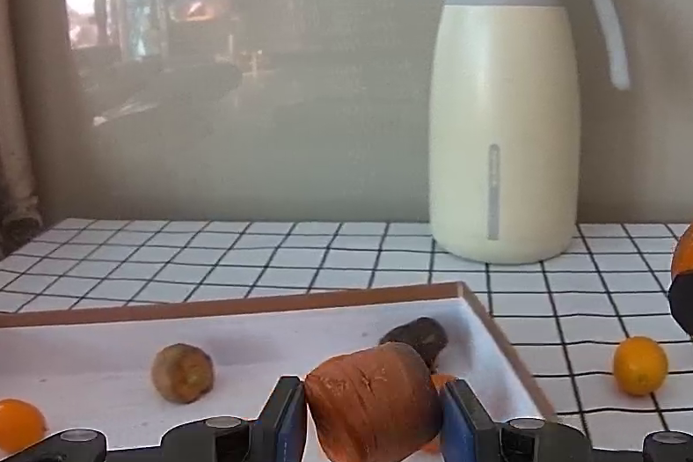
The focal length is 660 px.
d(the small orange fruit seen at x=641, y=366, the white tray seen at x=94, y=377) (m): 0.340
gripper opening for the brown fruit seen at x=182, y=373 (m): 0.039
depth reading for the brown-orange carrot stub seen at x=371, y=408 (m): 0.138
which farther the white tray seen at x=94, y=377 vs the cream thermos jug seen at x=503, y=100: cream thermos jug
